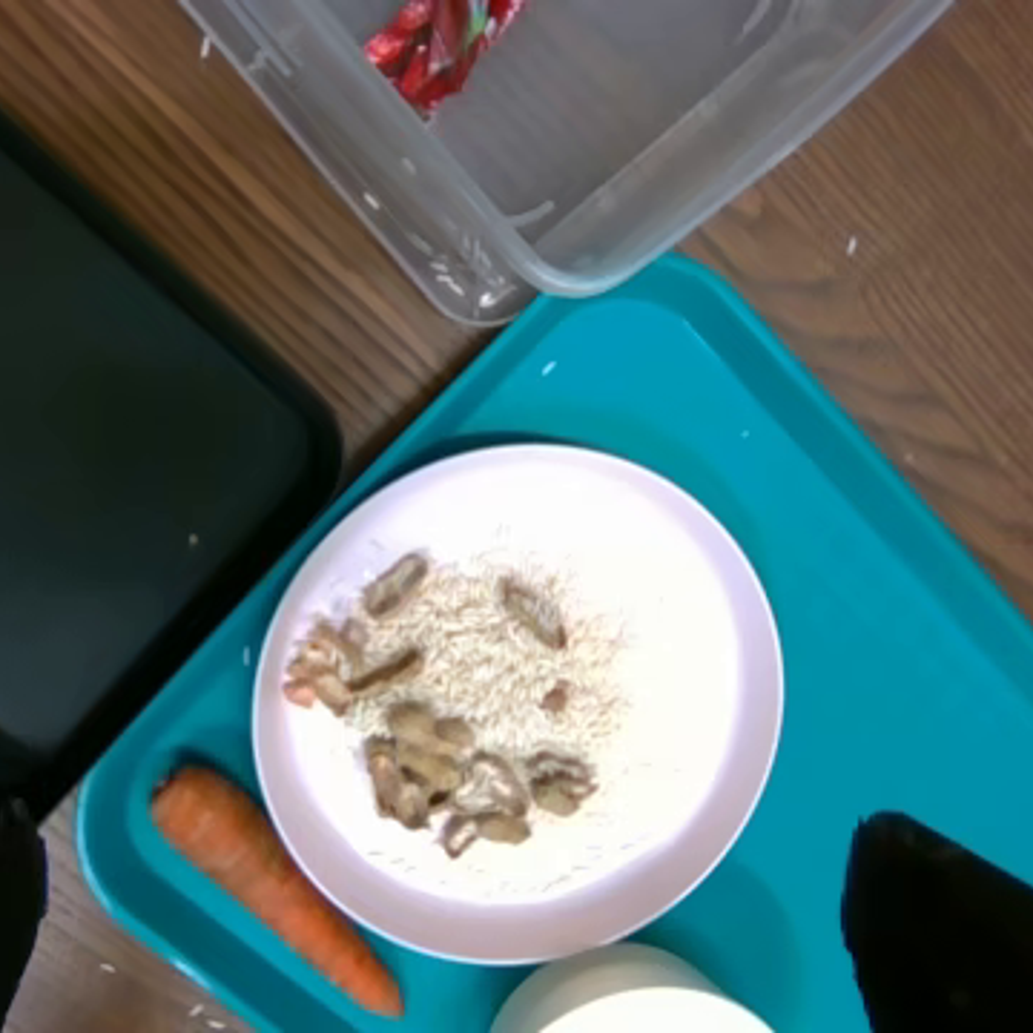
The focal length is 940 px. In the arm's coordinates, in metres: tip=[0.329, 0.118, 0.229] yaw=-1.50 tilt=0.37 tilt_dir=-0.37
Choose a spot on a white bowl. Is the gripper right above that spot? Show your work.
White bowl: pixel (543, 500)
Going straight down, the gripper lands at: (338, 540)
Offset right in the picture ≈ 0.071 m
Offset up in the picture ≈ 0.012 m
Picture right, in the arm's axes = (cos(yaw), sin(yaw)) = (cos(-1.50), sin(-1.50)) = (0.071, -0.997)
Picture up, in the arm's axes = (-sin(yaw), cos(yaw)) = (0.997, 0.071)
Move = offset right × picture right + offset up × picture up = 0.071 × (0.071, -0.997) + 0.012 × (0.997, 0.071) = (0.017, -0.070) m
Target = tip + move = (0.329, 0.118) + (0.017, -0.070) = (0.346, 0.048) m
Length of the move = √(0.017² + (-0.070)²) = 0.072 m
Lined up (within 0.02 m)? 0.072 ≥ 0.02, so no
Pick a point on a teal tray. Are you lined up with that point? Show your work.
Teal tray: pixel (945, 727)
Going straight down, the gripper lands at: (338, 540)
Offset right in the picture ≈ 0.240 m
Offset up in the picture ≈ -0.080 m
Picture right, in the arm's axes = (cos(yaw), sin(yaw)) = (cos(-1.50), sin(-1.50)) = (0.071, -0.997)
Picture up, in the arm's axes = (-sin(yaw), cos(yaw)) = (0.997, 0.071)
Move = offset right × picture right + offset up × picture up = 0.240 × (0.071, -0.997) + (-0.080) × (0.997, 0.071) = (-0.063, -0.245) m
Target = tip + move = (0.329, 0.118) + (-0.063, -0.245) = (0.266, -0.127) m
Length of the move = √((-0.063)² + (-0.245)²) = 0.253 m
Lined up (within 0.02 m)? 0.253 ≥ 0.02, so no
